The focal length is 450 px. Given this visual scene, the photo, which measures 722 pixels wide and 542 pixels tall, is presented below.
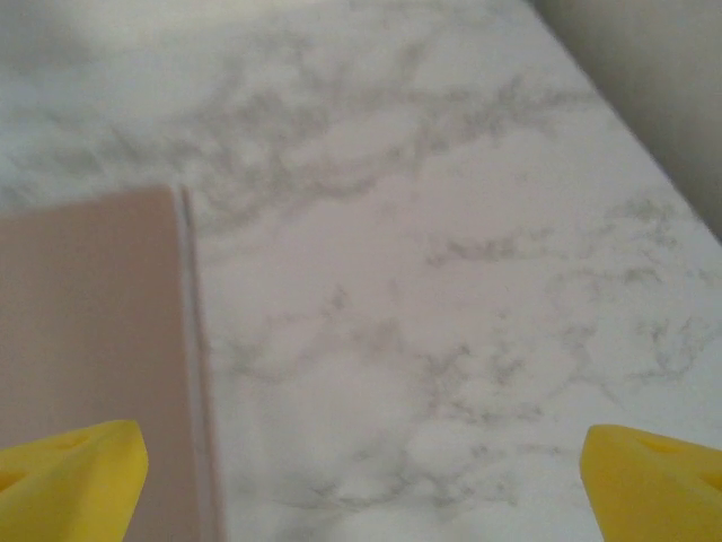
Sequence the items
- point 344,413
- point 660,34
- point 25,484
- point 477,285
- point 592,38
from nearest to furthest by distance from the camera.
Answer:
1. point 25,484
2. point 344,413
3. point 477,285
4. point 660,34
5. point 592,38

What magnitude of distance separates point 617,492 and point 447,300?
0.221m

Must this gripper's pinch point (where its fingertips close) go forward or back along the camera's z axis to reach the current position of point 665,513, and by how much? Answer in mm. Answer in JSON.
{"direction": "back", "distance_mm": 24}

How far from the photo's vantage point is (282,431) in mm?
269

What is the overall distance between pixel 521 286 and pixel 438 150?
13.4 cm

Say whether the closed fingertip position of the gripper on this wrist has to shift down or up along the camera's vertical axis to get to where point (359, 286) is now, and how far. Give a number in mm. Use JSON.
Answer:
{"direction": "up", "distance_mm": 28}

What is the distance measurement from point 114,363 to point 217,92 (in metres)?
0.262

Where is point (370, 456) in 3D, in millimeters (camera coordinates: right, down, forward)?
(6, 106, 259)

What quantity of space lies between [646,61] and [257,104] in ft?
1.110

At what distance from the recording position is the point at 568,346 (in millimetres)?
283

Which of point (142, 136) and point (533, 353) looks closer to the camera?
point (533, 353)

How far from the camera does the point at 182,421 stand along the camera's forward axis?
274 mm

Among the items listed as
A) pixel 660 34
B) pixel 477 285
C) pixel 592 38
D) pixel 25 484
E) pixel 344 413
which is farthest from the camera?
pixel 592 38

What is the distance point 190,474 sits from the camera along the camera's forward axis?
260 millimetres

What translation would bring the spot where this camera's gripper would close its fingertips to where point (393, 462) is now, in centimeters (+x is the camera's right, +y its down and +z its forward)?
(1.8, 7.3, 16.4)

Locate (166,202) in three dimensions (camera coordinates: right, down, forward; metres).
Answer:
(-0.156, -0.058, 0.355)

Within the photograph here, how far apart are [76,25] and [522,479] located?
54.6 cm

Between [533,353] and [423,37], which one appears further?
[423,37]

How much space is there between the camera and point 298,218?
341 millimetres

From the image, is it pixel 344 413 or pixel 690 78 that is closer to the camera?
pixel 344 413

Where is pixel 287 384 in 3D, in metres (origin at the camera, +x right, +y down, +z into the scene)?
(-0.047, 0.070, 0.282)

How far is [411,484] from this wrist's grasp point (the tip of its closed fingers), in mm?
181

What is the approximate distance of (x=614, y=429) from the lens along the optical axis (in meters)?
0.085

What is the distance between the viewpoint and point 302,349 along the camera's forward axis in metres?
0.292

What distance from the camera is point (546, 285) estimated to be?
30.3 centimetres

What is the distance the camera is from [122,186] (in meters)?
0.368

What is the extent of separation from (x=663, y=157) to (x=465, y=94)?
0.582ft
